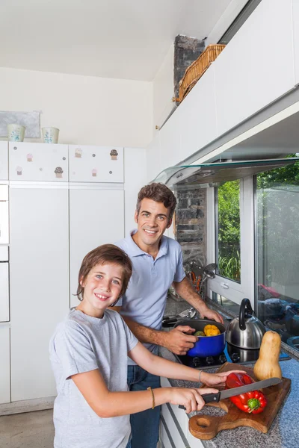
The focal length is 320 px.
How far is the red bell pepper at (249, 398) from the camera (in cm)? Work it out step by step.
Edges: (230, 374), (258, 413)
Physical span ≈ 14.5 cm
Apparent span = √((258 - 230)² + (413 - 374)²) = 48 px
Depth = focal length × physical span / apparent span = 320 × 14.5 / 48 = 96.7 cm
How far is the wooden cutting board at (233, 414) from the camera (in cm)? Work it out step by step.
Edges: (189, 430), (291, 381)
Physical span ≈ 32.8 cm
Apparent span = √((291 - 189)² + (430 - 381)²) = 113 px
Depth = focal length × physical span / apparent span = 320 × 32.8 / 113 = 92.9 cm
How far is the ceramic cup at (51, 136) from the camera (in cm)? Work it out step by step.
Edges: (41, 135), (58, 135)
Physical span ≈ 15.0 cm
Apparent span = 58 - 41 = 17 px
Depth = focal length × physical span / apparent span = 320 × 15.0 / 17 = 282.4 cm
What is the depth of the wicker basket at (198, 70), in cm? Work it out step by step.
Edges: (223, 44), (177, 101)
Physical span ≈ 38.6 cm
Apparent span = √((223 - 177)² + (101 - 44)²) = 73 px
Depth = focal length × physical span / apparent span = 320 × 38.6 / 73 = 169.2 cm
